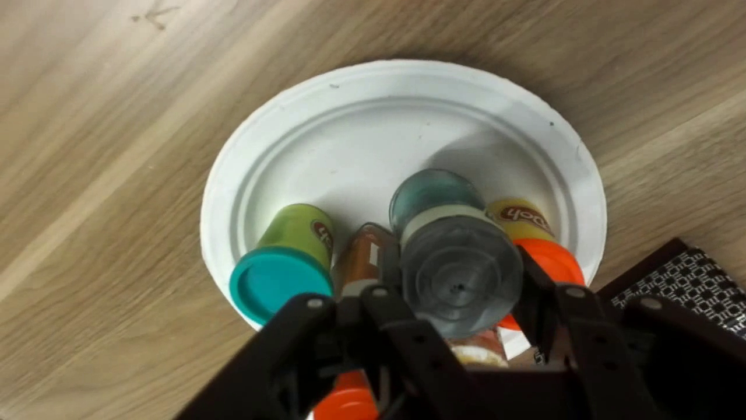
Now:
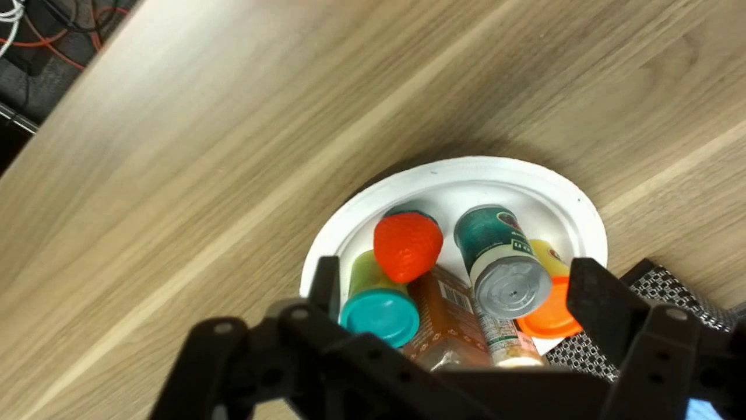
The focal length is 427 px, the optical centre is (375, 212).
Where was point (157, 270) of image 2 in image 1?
[47, 199]
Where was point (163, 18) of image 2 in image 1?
out of view
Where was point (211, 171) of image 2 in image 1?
[95, 65]
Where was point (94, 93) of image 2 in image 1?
out of view
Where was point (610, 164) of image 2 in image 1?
[635, 93]
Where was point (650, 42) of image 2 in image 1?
out of view
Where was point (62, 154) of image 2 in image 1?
out of view
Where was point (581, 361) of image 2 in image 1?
hidden
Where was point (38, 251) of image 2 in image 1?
out of view
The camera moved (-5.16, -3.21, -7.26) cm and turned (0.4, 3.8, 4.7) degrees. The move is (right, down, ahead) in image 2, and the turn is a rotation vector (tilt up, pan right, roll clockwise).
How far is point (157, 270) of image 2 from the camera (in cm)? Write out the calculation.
Same point in image 1: (47, 199)
Lens distortion: small
With the camera's turn undone = (47, 199) rotated by (-0.4, -3.8, -4.7) degrees = (0, 231)
Shift in x = 0 − 157 = -157 px
Pixels from centre = 0 − 375 = -375 px
Depth = (focal length × move right − pixels from centre × move ahead) / shift = (427 × (-5.16) − (-375) × (-7.26)) / (-157) = (-2203.32 − 2722.5) / (-157) = -4925.82 / (-157) = 31.4 cm
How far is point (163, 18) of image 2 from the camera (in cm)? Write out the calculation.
Same point in image 1: out of view, so can't triangulate
Depth by eye ≈ 22.3 cm
